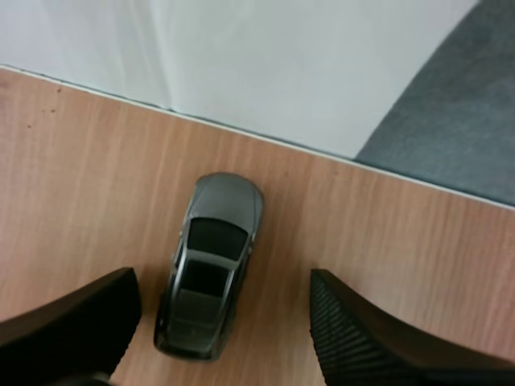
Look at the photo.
The true width of the grey car is 0.9 inches.
The physical length of the grey car comes to roughly 2.5 inches.
In camera coordinates, the grey car has a depth of 3.9 inches.
